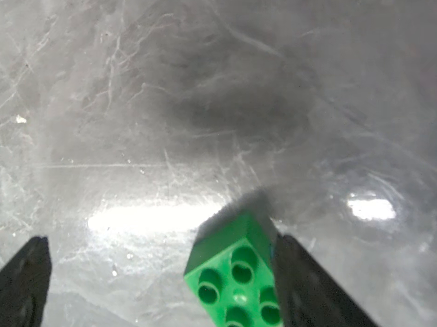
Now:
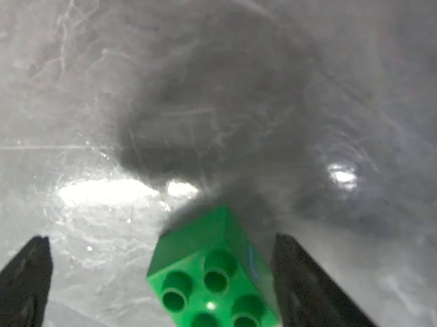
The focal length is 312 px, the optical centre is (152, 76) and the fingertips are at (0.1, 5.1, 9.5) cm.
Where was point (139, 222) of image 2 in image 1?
[173, 231]
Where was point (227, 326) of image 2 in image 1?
[256, 317]
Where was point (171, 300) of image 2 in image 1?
[205, 294]
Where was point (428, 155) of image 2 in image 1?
[421, 169]
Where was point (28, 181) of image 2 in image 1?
[78, 195]
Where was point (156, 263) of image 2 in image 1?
[191, 265]
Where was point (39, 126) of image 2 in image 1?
[89, 147]
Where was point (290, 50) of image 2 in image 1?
[295, 81]
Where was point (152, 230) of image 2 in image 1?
[185, 238]
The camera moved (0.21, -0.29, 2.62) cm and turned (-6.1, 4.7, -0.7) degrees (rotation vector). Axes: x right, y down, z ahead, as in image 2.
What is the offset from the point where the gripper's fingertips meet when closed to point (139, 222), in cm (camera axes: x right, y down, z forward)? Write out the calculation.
In image 1: (173, 231)
Lens distortion: small
Corrected for the turn = (173, 231) rotated by (6.1, -4.7, 0.7) degrees = (145, 191)
Parallax in y = 191 - 222 = -31 px
Pixels from centre = 191 - 76 = 115 px
Depth = (focal length * move down - pixels from centre * move ahead) / parallax = (312 * (-0.29) - 115 * 2.62) / (-31) = (-90.48 - 301.3) / (-31) = -391.78 / (-31) = 12.6 cm
Right of the camera: about -0.5 cm
Down from the camera: about 5.5 cm
From the fingertips = (right, down, depth) - fingertips = (-0.5, 5.5, 12.6) - (0.1, 5.1, 9.5) = (-0.6, 0.4, 3.1) cm
Between the fingers? no
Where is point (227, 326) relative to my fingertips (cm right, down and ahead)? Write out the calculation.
In image 1: (256, 317)
Lens distortion: small
Corrected for the turn = (256, 317) rotated by (6.1, -4.7, 0.7) degrees = (220, 264)
Parallax in y = 264 - 326 = -62 px
Pixels from centre = 264 - 76 = 188 px
Depth = (focal length * move down - pixels from centre * move ahead) / parallax = (312 * (-0.29) - 188 * 2.62) / (-62) = (-90.48 - 492.56) / (-62) = -583.04 / (-62) = 9.4 cm
Right of the camera: about 2.2 cm
Down from the camera: about 7.1 cm
From the fingertips = (right, down, depth) - fingertips = (2.2, 7.1, 9.4) - (0.1, 5.1, 9.5) = (2.1, 2.0, -0.1) cm
Between the fingers? maybe
